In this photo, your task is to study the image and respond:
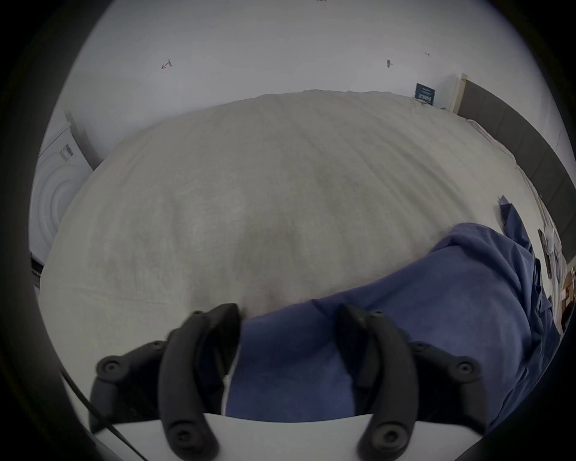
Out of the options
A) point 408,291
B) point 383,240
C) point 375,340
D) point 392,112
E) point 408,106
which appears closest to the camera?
point 375,340

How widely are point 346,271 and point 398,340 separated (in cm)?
6.4

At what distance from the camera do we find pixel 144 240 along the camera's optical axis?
0.14 m

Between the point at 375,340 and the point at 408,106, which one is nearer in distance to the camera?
the point at 375,340

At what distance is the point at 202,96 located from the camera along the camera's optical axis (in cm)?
51.1

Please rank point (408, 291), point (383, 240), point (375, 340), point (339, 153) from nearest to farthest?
point (375, 340), point (408, 291), point (383, 240), point (339, 153)

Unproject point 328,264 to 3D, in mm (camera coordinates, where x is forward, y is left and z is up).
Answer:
(119, -29, -24)

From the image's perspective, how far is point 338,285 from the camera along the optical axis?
0.362ft

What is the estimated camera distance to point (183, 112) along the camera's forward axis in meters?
0.54

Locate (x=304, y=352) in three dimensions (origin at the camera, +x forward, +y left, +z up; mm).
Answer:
(92, -10, -78)

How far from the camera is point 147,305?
10.3 centimetres

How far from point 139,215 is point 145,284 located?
4.04 inches

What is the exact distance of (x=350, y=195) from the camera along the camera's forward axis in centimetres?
15.5

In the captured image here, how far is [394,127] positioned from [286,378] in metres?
0.42

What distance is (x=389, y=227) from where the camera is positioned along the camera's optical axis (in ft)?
0.44

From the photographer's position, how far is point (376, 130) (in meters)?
0.25

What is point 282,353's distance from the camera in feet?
0.30

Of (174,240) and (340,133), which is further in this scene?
(340,133)

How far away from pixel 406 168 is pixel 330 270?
0.592 feet

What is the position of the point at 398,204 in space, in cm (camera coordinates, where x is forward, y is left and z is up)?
(14.7, -11.1, 2.7)

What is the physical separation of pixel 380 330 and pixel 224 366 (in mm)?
85

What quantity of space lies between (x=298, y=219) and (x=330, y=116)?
0.27 metres
